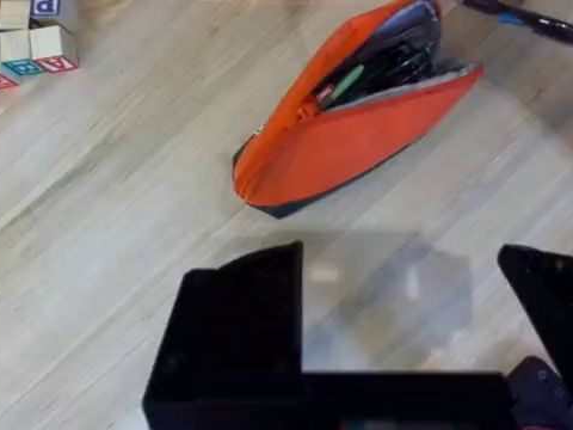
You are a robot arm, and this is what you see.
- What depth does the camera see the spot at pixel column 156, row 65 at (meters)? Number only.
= 0.443
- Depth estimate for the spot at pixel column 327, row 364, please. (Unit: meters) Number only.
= 0.400
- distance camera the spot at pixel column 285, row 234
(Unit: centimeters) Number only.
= 41.6
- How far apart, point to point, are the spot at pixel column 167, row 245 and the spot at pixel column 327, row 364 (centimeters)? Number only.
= 18.9
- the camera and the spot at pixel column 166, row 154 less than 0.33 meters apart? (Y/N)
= N.
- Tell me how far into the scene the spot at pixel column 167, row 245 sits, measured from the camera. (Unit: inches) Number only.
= 16.6
